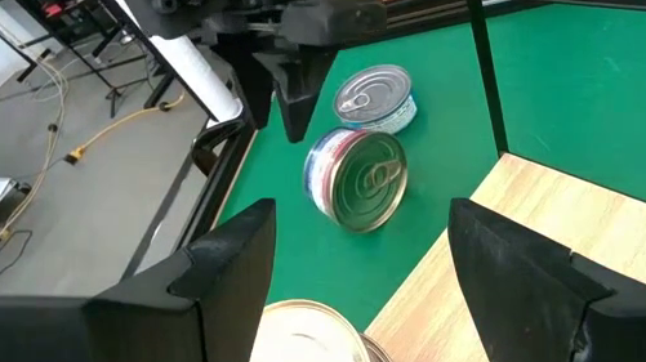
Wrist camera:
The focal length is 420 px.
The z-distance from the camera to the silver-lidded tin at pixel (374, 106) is 0.417 metres.
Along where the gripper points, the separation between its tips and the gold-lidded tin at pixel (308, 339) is 0.049 metres.
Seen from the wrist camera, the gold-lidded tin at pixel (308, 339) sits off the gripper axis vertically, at 0.092 metres down.
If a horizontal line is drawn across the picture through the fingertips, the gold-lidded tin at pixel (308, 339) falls below it.
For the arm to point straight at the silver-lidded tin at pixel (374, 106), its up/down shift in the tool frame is 0.054 metres down.
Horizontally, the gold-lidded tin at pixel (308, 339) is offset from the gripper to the left.
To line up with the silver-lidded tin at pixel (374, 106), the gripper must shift right.
